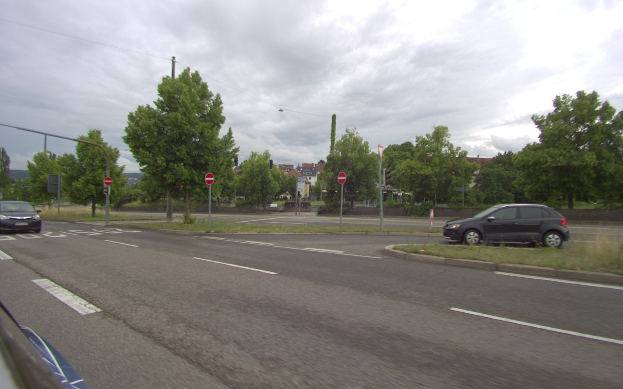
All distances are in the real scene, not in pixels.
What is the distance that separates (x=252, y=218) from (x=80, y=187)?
1646 cm

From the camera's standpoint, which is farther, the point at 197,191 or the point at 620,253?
the point at 197,191

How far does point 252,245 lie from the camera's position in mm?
11577

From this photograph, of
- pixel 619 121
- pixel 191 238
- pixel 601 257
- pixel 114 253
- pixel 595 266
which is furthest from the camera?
pixel 619 121

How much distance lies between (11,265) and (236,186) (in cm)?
3822

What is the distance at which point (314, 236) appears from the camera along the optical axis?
15082mm

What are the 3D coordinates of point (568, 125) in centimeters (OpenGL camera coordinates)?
(1967, 494, -2434)

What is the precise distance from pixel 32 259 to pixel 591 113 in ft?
107

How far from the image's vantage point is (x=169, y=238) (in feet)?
46.7

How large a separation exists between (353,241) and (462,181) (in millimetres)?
21329

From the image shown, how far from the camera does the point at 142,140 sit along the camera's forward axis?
17.9m

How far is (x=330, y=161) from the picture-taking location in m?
35.0

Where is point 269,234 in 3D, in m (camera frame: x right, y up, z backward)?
(-1.80, -1.93, -15.61)

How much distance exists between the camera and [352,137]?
119 ft

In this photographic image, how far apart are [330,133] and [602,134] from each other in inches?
964

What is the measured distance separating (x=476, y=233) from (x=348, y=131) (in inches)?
1038

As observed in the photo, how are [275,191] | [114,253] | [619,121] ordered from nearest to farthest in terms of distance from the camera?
[114,253] < [619,121] < [275,191]

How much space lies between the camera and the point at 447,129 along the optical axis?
30630 mm

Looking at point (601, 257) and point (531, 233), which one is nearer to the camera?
point (601, 257)

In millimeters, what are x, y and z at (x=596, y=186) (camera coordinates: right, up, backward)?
(20815, 449, -23231)

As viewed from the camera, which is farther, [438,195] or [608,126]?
[438,195]

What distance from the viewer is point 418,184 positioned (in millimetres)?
30613

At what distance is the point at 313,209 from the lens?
47.6 metres
